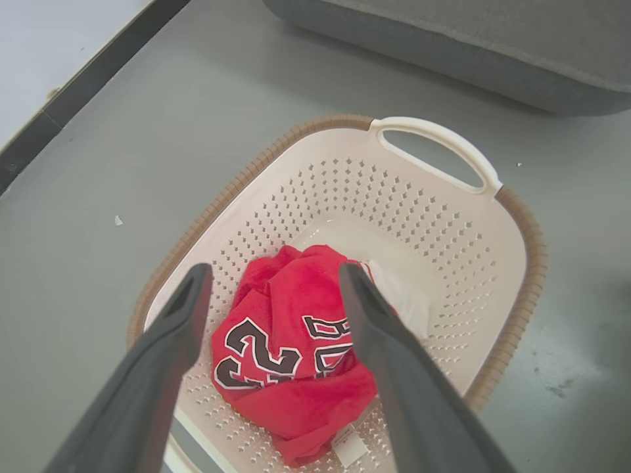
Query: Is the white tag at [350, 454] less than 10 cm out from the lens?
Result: no
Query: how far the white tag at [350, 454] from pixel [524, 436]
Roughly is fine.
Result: 20 cm
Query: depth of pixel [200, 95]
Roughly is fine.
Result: 54 cm
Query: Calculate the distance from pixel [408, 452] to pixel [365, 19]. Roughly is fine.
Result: 46 cm
